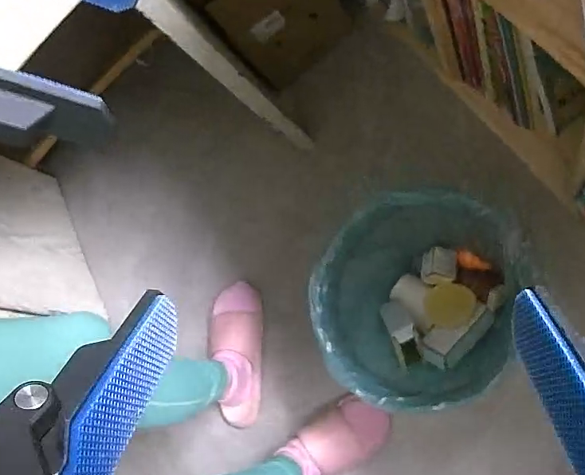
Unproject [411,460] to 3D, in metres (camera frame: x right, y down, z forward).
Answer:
(0.168, 0.339, 0.665)

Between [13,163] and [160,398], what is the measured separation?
701 millimetres

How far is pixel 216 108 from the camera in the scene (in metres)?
0.947

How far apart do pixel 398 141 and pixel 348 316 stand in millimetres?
339

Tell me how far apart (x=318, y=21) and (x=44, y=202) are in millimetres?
719

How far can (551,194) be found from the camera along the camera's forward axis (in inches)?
25.38

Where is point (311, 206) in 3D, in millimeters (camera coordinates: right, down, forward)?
(31, -50, 803)

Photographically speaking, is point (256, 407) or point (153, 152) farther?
point (153, 152)

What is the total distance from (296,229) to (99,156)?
1.807ft

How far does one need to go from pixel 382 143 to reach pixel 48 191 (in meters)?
0.777

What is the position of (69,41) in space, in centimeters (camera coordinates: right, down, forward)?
(-50.2, -40.9, 93.7)

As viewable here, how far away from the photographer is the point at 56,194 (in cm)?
107.0

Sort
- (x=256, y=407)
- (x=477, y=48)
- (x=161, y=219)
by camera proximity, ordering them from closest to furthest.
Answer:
(x=477, y=48), (x=256, y=407), (x=161, y=219)

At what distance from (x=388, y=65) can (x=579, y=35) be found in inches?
18.34

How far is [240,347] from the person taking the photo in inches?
30.55

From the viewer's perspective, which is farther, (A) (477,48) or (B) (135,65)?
(B) (135,65)

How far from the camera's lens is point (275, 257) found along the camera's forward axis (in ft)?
2.666

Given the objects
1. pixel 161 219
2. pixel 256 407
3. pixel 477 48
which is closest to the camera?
pixel 477 48

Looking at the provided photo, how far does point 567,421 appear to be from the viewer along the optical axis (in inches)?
2.97

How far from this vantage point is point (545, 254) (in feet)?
2.107

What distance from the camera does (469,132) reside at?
0.708 meters

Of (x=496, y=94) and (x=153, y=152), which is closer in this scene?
(x=496, y=94)

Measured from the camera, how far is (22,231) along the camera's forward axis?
89.5cm
